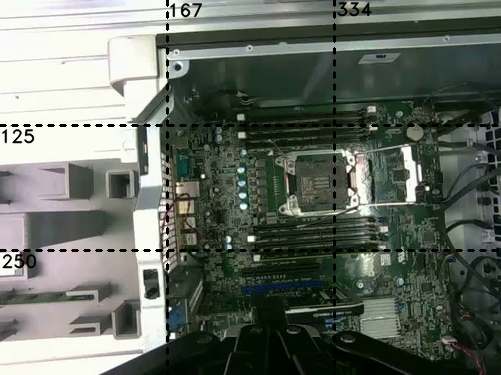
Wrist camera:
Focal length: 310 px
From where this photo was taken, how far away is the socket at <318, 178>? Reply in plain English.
Roughly 35.8 cm from the viewpoint.

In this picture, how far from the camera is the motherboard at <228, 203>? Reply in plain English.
The motherboard at <228, 203> sits about 35.7 cm away.

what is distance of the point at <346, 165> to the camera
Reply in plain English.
About 35.8 cm.

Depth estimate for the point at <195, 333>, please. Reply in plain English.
Approximately 11.2 cm.

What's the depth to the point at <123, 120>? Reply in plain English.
About 37.8 cm.

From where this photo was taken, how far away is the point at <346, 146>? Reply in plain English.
About 36.0 cm.

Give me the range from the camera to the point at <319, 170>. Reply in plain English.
35.8 cm from the camera.

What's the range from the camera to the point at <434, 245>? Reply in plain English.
Somewhere near 36.0 cm.

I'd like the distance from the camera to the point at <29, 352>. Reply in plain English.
Estimated at 36.2 cm.

